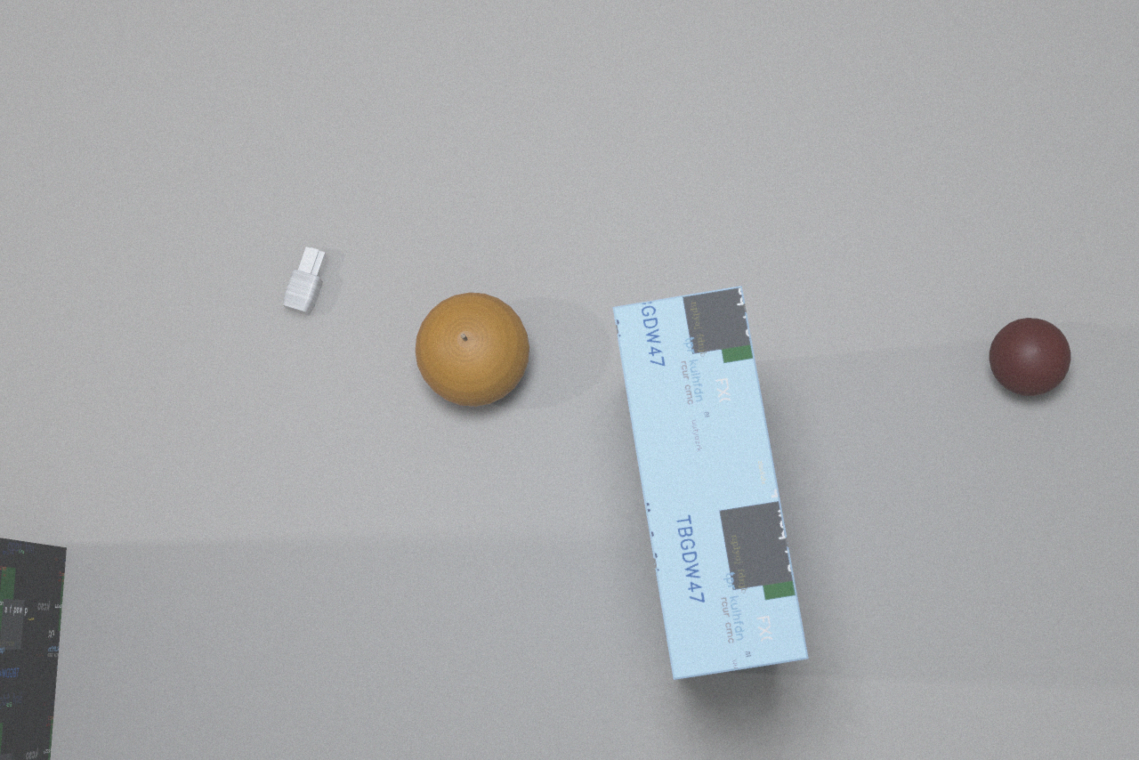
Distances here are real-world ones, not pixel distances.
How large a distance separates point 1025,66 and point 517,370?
0.344 metres

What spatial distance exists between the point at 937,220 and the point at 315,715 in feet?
1.468

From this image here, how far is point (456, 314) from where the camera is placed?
82.4 centimetres

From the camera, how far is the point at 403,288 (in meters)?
0.885

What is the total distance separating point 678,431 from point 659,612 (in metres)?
0.211

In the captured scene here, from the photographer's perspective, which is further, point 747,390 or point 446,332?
point 446,332

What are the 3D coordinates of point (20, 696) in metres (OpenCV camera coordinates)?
(-0.292, 0.168, 0.813)

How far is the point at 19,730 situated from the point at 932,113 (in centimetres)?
60.9

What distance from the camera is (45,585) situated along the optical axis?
843 millimetres

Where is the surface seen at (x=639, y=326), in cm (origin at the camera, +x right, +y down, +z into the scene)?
(3.1, -2.4, 67.1)

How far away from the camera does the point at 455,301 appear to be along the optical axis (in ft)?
2.727

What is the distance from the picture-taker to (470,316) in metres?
0.822

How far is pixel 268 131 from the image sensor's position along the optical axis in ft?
2.974

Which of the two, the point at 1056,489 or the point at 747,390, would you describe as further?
the point at 1056,489

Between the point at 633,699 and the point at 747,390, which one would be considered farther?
the point at 633,699

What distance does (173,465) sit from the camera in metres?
0.877

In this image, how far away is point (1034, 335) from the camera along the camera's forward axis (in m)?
0.815
